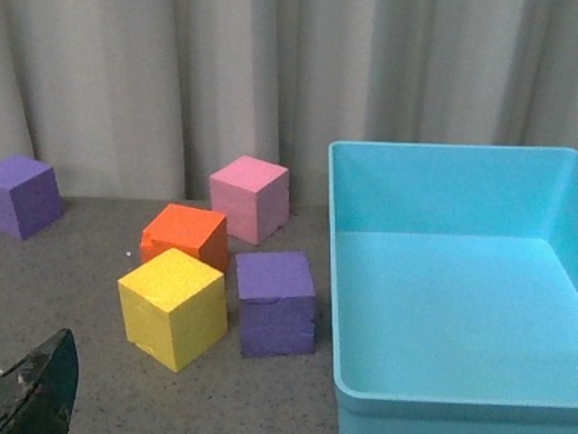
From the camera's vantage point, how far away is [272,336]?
1.571ft

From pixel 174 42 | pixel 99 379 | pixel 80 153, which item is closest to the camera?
pixel 99 379

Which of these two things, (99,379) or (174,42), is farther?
(174,42)

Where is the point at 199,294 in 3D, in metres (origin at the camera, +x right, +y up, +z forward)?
(-0.069, -0.059, 0.463)

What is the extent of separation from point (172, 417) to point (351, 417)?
6.05 inches

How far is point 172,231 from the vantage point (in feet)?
1.756

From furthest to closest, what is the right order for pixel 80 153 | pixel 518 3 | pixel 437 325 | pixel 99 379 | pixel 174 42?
pixel 80 153
pixel 174 42
pixel 518 3
pixel 437 325
pixel 99 379

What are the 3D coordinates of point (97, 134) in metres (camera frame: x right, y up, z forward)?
(-0.217, 0.093, 0.682)

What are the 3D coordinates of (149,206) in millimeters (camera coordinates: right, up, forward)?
(-160, 11, 696)

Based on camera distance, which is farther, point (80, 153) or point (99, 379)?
point (80, 153)

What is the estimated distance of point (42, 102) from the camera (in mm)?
678

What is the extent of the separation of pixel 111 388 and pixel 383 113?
0.409 m

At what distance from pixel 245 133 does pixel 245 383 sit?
0.304m

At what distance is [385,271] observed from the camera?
1.942ft

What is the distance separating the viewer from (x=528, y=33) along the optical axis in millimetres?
634

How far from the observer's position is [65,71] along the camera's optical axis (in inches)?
25.61

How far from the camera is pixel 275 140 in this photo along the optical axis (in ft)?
2.266

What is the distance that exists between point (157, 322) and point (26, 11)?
38.6cm

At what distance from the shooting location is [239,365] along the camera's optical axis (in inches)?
18.93

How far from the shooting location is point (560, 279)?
23.11 inches

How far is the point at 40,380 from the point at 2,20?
25.36 inches

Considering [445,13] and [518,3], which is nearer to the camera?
[518,3]

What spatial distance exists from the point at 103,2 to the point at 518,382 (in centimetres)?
50.8
